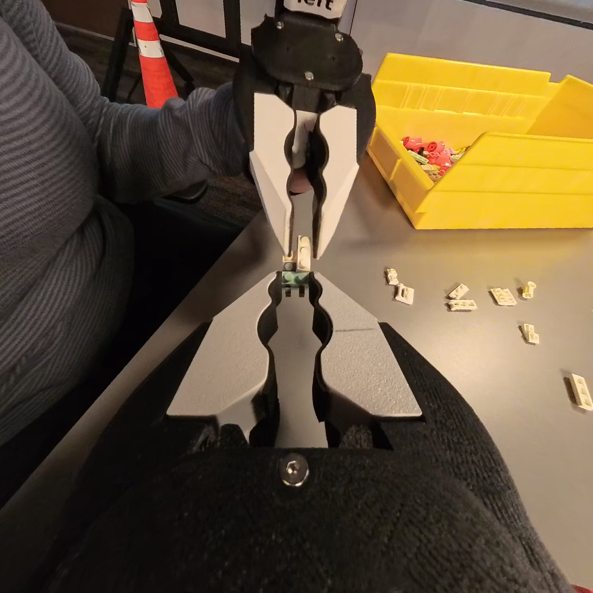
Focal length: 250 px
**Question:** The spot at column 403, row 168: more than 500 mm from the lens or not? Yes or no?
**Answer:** No

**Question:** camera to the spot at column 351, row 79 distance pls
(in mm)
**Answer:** Roughly 162 mm

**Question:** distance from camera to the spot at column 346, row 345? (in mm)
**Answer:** Roughly 85 mm

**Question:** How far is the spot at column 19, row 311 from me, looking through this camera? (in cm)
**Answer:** Roughly 17.0 cm

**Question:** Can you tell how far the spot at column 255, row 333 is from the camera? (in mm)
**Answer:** Roughly 90 mm

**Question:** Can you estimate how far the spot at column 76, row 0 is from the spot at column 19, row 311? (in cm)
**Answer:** Roughly 382.1 cm

